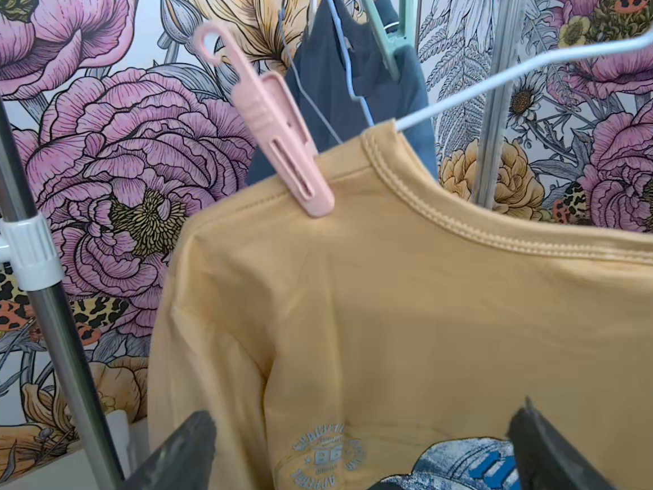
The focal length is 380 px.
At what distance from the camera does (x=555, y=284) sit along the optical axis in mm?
181

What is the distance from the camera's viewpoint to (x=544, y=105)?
0.729 meters

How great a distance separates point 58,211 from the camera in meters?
0.503

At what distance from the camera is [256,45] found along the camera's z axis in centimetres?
53.7

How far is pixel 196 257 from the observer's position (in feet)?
0.725

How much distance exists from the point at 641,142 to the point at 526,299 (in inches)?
25.08

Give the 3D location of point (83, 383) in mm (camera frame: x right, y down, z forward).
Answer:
(-205, 110, 360)

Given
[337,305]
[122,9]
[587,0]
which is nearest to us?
[337,305]

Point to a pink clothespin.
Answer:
[277,137]

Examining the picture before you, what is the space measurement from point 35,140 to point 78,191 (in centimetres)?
6.8

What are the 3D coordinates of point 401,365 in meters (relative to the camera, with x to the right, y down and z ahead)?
(0.045, 0.065, 0.222)

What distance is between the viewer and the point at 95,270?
0.551 m

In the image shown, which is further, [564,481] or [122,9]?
[122,9]

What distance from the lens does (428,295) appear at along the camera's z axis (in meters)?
0.206

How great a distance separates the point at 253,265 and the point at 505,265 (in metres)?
0.133

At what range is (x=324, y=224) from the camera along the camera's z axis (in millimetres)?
204

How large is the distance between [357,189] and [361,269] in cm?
4.4

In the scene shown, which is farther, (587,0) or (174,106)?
(587,0)
